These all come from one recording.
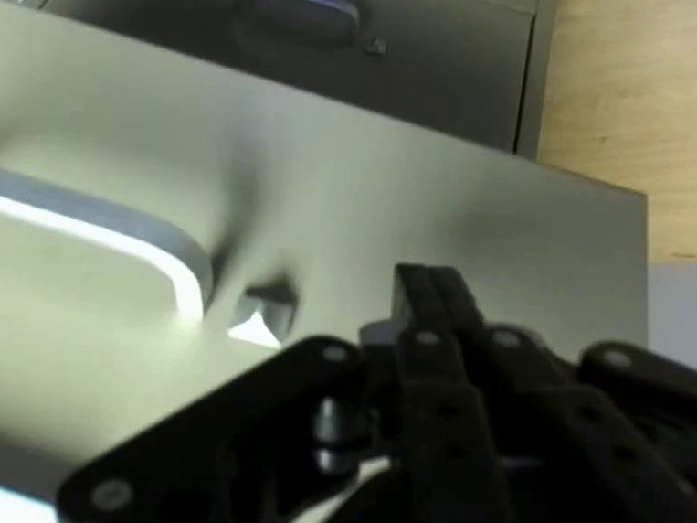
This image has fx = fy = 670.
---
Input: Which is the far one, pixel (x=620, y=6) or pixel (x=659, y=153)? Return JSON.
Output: {"answer": "pixel (x=659, y=153)"}
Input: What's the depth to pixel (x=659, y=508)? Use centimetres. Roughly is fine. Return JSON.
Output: {"answer_cm": 8}
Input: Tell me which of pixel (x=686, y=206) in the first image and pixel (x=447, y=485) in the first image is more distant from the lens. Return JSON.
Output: {"answer": "pixel (x=686, y=206) in the first image"}
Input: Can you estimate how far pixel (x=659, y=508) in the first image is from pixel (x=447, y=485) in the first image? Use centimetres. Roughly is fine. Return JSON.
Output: {"answer_cm": 2}
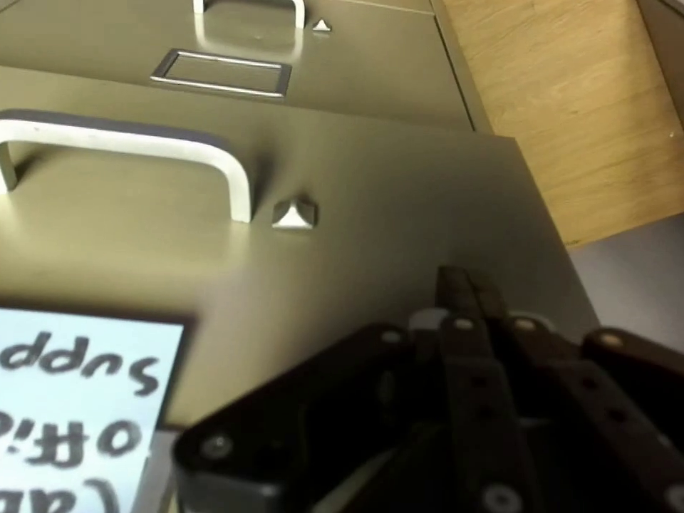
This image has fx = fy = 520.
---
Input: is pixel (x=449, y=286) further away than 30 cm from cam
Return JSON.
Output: {"answer": false}
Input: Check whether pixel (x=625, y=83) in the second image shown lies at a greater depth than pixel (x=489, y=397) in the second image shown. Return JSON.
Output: {"answer": true}
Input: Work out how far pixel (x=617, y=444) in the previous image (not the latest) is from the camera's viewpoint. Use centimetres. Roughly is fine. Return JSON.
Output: {"answer_cm": 9}
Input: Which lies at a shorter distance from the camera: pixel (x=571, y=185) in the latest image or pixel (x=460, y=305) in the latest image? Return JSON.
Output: {"answer": "pixel (x=460, y=305) in the latest image"}
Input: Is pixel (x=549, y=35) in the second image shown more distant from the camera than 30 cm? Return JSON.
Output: {"answer": true}
